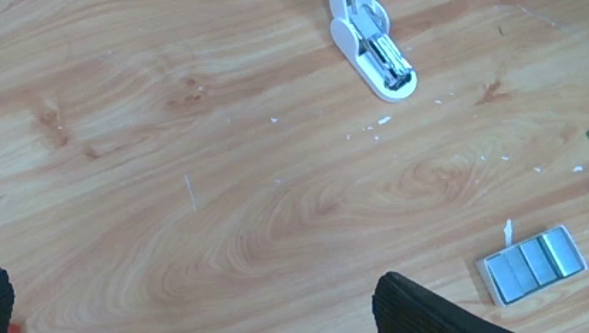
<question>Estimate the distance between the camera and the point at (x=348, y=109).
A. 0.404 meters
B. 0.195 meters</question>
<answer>A</answer>
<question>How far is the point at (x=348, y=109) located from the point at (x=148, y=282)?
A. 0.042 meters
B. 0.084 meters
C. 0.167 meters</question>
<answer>C</answer>
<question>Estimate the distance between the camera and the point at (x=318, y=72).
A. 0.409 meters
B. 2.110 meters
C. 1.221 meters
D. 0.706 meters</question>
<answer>A</answer>
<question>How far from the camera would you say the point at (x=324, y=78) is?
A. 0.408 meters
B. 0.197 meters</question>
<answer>A</answer>
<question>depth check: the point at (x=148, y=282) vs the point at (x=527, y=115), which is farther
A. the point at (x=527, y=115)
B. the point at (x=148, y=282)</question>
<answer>A</answer>
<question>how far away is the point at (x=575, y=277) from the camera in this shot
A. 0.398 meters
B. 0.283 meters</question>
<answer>A</answer>
